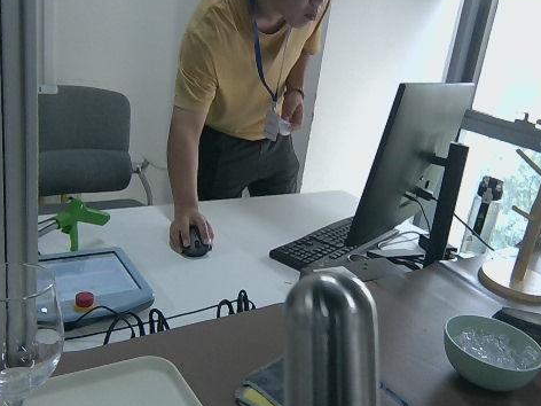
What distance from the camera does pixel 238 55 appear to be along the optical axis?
4.713 feet

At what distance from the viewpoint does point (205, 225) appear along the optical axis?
127.7 cm

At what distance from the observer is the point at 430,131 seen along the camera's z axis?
3.723 feet

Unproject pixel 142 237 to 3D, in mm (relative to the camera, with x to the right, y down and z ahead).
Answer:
(-298, 82, 1262)

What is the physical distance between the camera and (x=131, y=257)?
1.16 meters

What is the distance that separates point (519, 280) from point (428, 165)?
1.078 ft

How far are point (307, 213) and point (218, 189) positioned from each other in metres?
0.31

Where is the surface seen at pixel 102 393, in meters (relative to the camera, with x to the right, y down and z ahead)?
(-0.186, 0.212, 0.599)

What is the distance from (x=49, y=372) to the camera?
44.6cm

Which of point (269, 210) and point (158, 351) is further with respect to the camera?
point (269, 210)

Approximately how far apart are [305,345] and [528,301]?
102.2 centimetres

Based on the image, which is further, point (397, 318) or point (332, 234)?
point (332, 234)

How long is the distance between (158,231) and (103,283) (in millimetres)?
343

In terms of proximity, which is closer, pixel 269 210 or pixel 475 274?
pixel 475 274

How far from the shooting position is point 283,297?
1.10 metres

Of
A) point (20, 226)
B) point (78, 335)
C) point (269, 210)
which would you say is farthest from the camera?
point (269, 210)

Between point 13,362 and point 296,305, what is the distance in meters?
0.39

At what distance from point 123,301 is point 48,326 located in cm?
50.8

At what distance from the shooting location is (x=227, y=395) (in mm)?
628

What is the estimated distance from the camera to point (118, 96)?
2.36 m

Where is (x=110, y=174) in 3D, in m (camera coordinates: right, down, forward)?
(-0.696, -0.122, 2.365)

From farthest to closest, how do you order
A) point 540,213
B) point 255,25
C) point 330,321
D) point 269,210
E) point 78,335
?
1. point 269,210
2. point 255,25
3. point 540,213
4. point 78,335
5. point 330,321

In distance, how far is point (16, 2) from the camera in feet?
1.57
